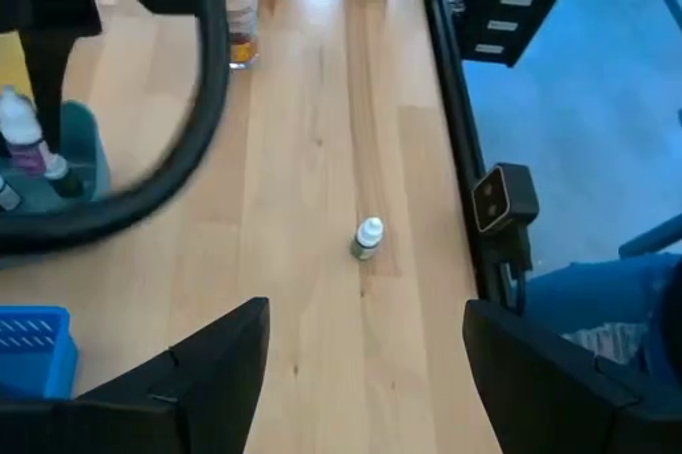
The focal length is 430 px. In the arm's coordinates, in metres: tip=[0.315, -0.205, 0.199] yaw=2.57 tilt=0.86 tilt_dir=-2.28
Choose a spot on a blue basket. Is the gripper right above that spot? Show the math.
Blue basket: pixel (5, 344)
Where the gripper would land: (293, 414)
Error right in the image ≈ -0.185 m
Error up in the image ≈ 0.036 m
Image right, in the arm's axes = (cos(yaw), sin(yaw)) = (cos(2.57), sin(2.57)) = (-0.841, 0.541)
Image up, in the arm's axes = (-sin(yaw), cos(yaw)) = (-0.541, -0.841)
Move = error right * image right + error up * image up = -0.185 * (-0.841, 0.541) + 0.036 * (-0.541, -0.841) = (0.136, -0.130) m
New position = tip + move = (0.315, -0.205) + (0.136, -0.130) = (0.451, -0.335) m
Length of the move = sqrt(0.136^2 + (-0.130)^2) = 0.188 m
Lined up (within 0.02 m)? 0.188 >= 0.02, so no
